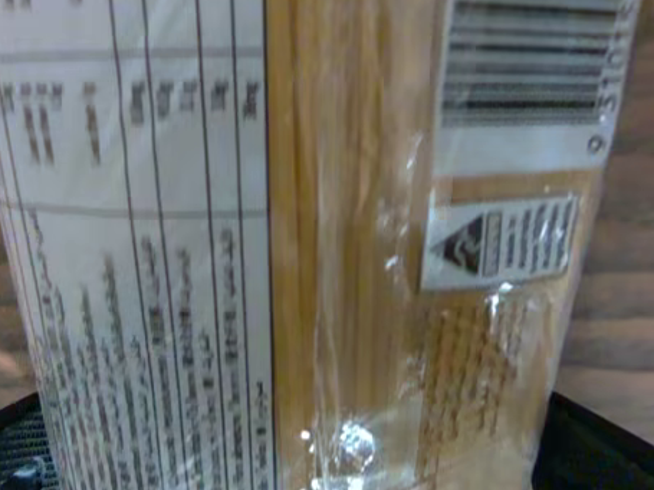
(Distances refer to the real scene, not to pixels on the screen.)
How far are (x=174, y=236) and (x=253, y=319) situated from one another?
0.015m

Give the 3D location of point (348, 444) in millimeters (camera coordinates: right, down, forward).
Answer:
(3, 31, 72)

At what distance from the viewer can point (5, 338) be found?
0.092 m

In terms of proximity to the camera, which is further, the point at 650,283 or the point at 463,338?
the point at 650,283

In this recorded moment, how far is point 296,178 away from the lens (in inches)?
2.31

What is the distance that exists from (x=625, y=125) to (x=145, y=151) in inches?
3.29

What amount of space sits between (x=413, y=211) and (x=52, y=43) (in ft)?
0.159

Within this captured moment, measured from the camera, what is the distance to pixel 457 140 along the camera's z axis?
61 millimetres

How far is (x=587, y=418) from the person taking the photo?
7.9 cm

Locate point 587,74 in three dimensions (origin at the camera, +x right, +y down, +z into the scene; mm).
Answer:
(34, -22, 63)

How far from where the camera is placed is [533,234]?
2.68 inches

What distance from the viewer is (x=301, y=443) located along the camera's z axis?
0.070 meters

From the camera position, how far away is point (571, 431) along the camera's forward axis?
79 mm

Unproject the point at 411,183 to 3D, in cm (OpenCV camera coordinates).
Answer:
(1.1, -0.8, 6.2)

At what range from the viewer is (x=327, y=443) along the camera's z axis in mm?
71

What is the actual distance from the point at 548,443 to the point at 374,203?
5.8cm

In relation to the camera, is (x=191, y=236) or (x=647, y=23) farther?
(x=647, y=23)

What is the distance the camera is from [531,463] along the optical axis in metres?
0.084

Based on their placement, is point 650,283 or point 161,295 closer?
point 161,295

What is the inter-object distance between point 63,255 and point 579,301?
0.095 metres

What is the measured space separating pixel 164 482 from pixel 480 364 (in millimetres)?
51
